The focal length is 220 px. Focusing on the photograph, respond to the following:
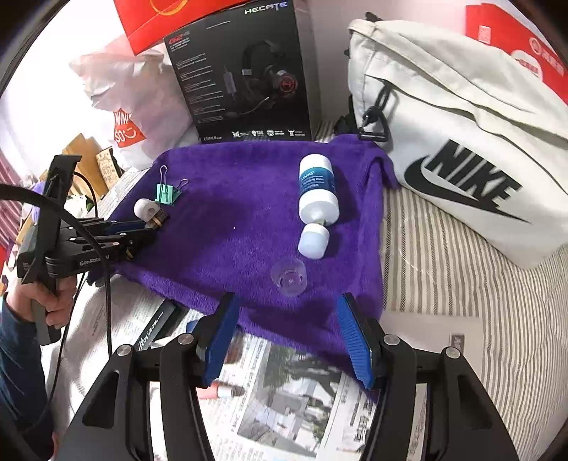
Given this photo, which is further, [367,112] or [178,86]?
[178,86]

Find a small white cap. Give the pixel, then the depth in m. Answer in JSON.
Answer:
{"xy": [312, 241], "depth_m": 0.174}

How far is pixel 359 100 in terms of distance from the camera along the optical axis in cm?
19.1

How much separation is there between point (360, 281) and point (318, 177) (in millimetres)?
107

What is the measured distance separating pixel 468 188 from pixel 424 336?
0.447 feet

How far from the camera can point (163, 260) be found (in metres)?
0.21

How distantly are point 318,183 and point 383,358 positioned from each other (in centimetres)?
15.7

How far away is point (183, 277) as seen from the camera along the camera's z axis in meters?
0.20

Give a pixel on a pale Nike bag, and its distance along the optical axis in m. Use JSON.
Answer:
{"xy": [462, 148], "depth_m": 0.130}

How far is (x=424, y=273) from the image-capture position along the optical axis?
0.17m

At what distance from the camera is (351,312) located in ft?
0.31

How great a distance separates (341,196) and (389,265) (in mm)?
88

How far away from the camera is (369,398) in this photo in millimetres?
116

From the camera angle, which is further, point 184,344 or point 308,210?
point 308,210

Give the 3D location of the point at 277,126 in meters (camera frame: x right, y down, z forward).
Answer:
(-0.019, -0.176, 0.301)

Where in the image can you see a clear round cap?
(288, 276)

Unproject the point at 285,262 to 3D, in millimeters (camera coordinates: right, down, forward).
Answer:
(-4, 18, 189)

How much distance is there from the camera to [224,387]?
0.13 meters

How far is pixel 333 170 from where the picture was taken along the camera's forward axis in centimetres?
23.6

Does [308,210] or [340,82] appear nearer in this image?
[308,210]
